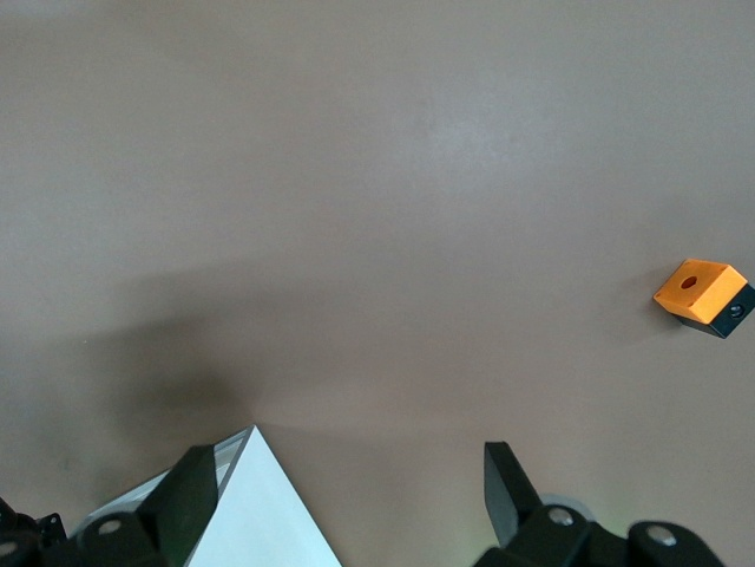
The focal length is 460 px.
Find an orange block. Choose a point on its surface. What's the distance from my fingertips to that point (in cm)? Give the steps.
Where the fingertips would meet: pixel (350, 451), depth ≈ 16.4 cm
Orange block: pixel (701, 288), depth ≈ 57.0 cm
Ahead = object depth - fingertip depth = 57.0 - 16.4 = 40.6 cm
Right of the fingertips ≈ 41.5 cm
Down from the fingertips ≈ -5.5 cm
Total distance = sqrt(ahead^2 + right^2 + down^2) = sqrt(40.6^2 + 41.5^2 + (-5.5)^2) = 58.3 cm
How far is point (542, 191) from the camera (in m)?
0.60
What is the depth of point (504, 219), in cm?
60.9
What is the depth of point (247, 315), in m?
0.62
